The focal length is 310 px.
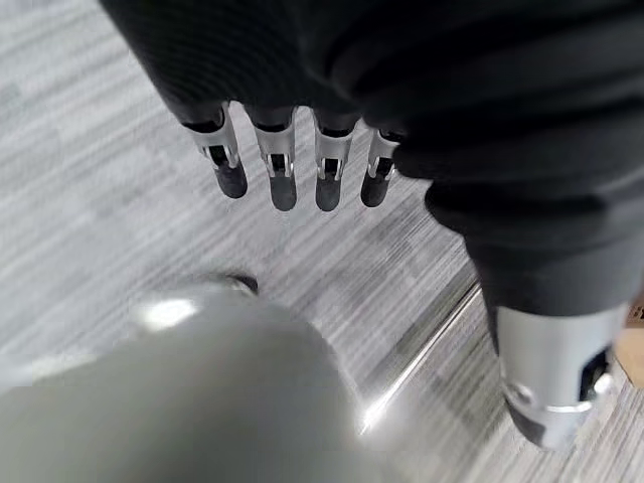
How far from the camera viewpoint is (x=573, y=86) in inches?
1.73

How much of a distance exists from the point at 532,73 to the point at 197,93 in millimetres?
75

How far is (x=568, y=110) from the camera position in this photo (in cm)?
4.6

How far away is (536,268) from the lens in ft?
0.21

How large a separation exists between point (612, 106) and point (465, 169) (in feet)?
0.07

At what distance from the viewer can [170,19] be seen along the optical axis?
0.211 feet

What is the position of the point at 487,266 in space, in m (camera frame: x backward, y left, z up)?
(-0.071, -0.036, -0.001)

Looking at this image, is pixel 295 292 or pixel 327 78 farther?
pixel 295 292

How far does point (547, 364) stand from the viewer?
0.249 feet

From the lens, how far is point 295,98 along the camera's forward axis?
0.255ft

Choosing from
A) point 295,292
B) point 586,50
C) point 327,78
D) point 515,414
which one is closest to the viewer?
point 586,50

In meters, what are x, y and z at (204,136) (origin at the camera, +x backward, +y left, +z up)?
(-0.125, 0.049, 0.049)

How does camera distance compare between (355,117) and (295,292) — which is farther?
(295,292)

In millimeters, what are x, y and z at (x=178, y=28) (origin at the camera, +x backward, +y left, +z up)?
(-66, 31, 48)

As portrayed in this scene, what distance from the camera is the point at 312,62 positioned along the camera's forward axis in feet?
0.20

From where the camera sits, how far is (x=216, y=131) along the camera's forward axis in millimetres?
125

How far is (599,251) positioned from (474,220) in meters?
0.02

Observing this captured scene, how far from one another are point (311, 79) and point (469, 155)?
3.9 centimetres

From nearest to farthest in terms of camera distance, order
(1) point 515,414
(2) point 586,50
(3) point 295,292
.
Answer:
(2) point 586,50 < (1) point 515,414 < (3) point 295,292

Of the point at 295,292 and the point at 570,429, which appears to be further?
the point at 295,292

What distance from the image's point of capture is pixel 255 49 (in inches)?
2.63

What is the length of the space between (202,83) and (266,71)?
18mm
